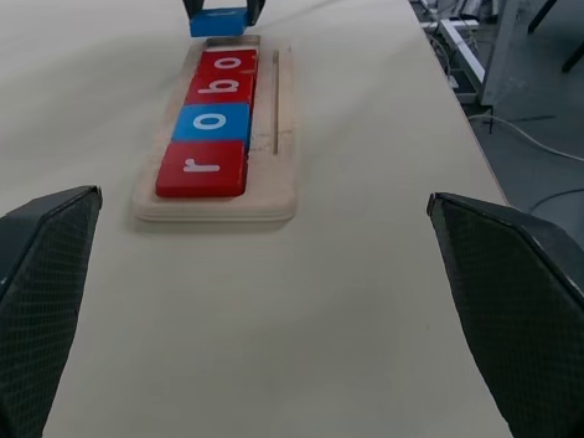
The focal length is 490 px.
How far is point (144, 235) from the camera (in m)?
0.177
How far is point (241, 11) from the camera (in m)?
0.295
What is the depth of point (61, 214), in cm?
8.1
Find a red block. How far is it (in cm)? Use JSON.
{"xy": [197, 170], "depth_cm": 18.4}
